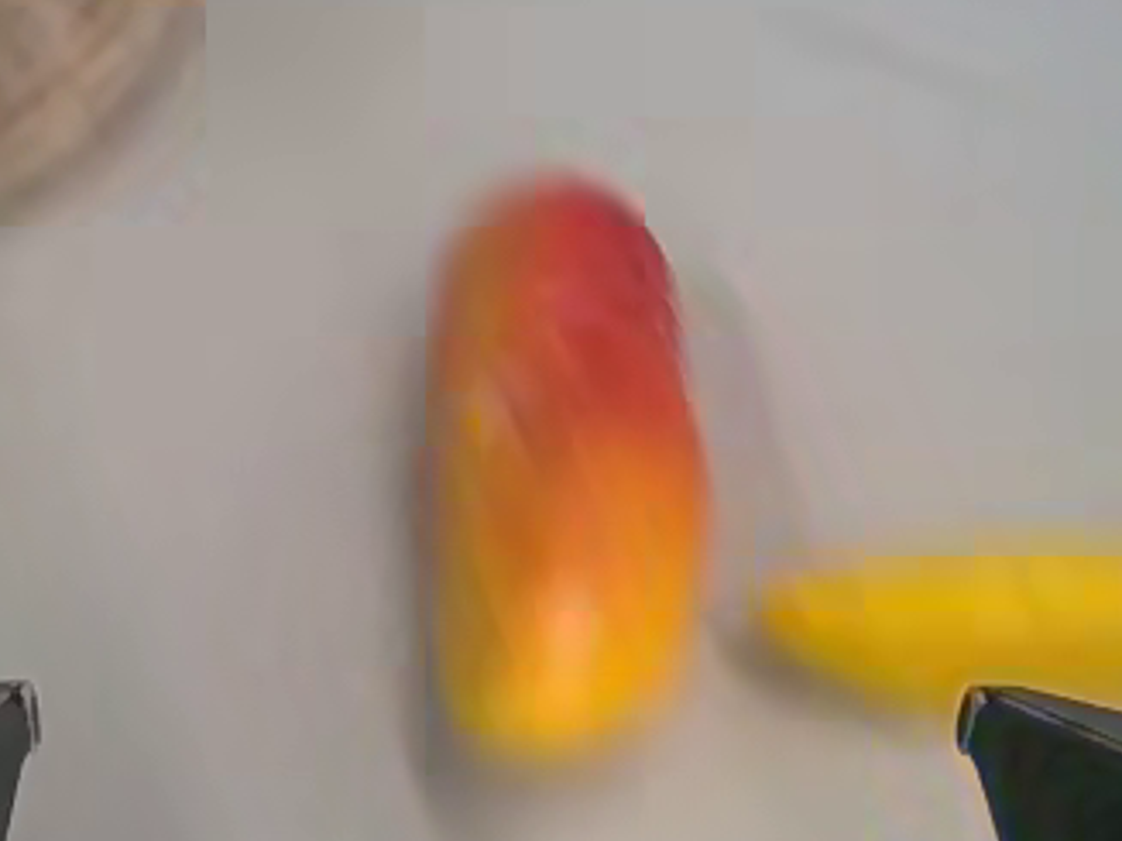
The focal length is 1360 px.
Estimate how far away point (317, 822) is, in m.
0.23
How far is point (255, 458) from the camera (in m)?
0.27
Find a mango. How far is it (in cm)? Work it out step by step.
Position in the image: (561, 458)
Endpoints: (423, 478), (704, 465)
Span in pixels = √((704 − 423)² + (478 − 465)²) = 281 px
True span ≈ 4.7 cm
Depth = focal length × true span ÷ span in pixels = 1360 × 4.7 ÷ 281 = 22.7 cm
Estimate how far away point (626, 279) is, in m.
0.24
